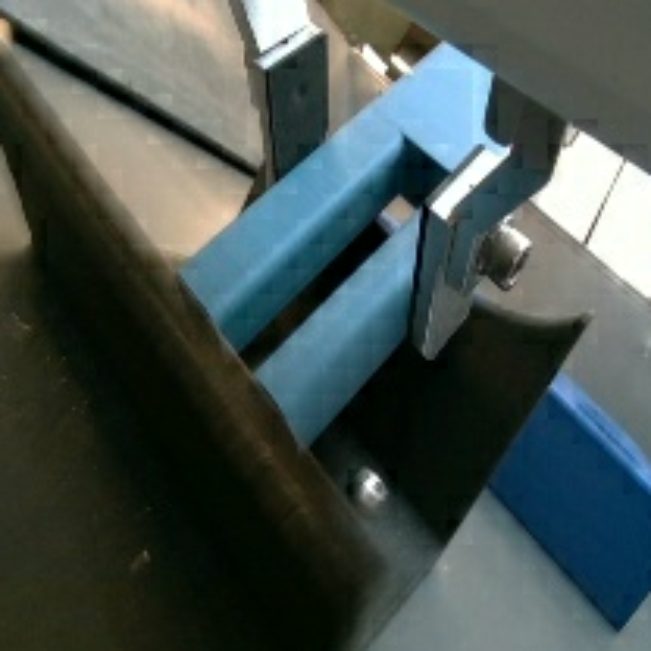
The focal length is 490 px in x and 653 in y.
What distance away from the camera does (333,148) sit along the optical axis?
0.145 m

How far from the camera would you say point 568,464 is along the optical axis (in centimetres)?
23.0

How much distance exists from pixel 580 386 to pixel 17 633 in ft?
1.776

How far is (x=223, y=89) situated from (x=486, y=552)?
342 millimetres

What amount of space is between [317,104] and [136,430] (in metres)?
0.085

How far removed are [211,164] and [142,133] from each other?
6.7 centimetres

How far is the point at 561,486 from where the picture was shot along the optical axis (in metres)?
0.231

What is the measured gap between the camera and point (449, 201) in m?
0.100

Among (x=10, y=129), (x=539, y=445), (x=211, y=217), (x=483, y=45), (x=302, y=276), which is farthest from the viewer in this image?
(x=211, y=217)

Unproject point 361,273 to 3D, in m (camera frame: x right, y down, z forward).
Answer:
(0.009, -0.010, 0.123)

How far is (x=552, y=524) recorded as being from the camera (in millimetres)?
232

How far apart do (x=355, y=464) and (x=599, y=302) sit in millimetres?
468

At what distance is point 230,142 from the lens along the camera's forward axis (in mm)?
410

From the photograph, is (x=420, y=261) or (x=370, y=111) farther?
(x=370, y=111)

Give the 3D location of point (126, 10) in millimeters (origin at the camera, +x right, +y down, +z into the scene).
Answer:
(-132, -157, 330)

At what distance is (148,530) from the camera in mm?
95

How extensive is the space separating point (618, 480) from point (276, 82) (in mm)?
201

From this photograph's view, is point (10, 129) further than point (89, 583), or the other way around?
point (10, 129)

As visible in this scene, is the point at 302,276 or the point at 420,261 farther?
the point at 302,276

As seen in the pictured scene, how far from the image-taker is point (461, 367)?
150 mm

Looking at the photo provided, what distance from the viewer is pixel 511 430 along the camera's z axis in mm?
143

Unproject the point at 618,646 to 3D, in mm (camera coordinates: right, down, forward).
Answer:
(130, 107, 209)

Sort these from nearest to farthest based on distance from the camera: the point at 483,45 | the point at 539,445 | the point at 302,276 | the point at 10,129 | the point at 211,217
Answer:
the point at 483,45 → the point at 10,129 → the point at 302,276 → the point at 539,445 → the point at 211,217
